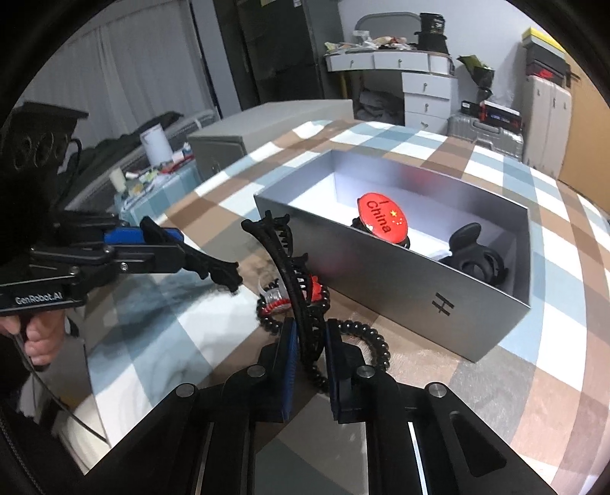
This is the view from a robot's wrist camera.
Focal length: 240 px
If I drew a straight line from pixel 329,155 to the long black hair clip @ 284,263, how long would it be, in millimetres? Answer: Straight line: 133 millimetres.
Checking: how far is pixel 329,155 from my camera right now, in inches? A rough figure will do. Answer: About 8 inches.
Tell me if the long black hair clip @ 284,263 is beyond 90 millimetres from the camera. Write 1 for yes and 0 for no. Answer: 1
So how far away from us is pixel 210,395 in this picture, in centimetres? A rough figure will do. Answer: It's roughly 7 centimetres from the lens.
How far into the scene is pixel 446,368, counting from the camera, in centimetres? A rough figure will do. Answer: It's roughly 12 centimetres from the lens.
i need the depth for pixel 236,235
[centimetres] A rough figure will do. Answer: That's 24 centimetres.
